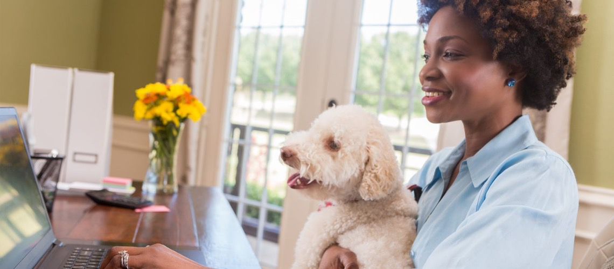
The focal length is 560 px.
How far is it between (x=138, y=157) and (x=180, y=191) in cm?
208

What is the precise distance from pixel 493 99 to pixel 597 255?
0.36 meters

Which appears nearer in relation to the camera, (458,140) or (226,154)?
(458,140)

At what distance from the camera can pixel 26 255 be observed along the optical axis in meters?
1.09

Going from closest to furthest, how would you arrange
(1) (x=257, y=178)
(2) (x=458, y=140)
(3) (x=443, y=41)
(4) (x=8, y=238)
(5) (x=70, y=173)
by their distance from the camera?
(4) (x=8, y=238) < (3) (x=443, y=41) < (5) (x=70, y=173) < (2) (x=458, y=140) < (1) (x=257, y=178)

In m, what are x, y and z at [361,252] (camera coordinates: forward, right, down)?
(1.24, 0.12, 0.26)

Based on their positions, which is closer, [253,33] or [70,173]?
[70,173]

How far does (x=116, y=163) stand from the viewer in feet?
14.0

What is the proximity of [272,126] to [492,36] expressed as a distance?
2594 millimetres

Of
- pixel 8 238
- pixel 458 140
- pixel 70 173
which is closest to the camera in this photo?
pixel 8 238

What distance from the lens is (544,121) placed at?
2.45 metres

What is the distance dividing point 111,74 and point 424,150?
1.73m

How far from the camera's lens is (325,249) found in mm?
1329

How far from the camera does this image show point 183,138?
3730mm

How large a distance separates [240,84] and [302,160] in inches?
101

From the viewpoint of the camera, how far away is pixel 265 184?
12.1 ft

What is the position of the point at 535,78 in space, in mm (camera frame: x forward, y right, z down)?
(1208, 490, -121)

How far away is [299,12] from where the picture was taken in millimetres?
3529

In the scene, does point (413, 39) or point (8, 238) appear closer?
point (8, 238)

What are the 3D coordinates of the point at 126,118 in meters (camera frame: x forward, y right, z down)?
(4.21, -1.35, -0.12)

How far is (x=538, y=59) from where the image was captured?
117cm

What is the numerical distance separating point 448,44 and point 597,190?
1630 mm

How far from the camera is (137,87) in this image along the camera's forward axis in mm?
4191
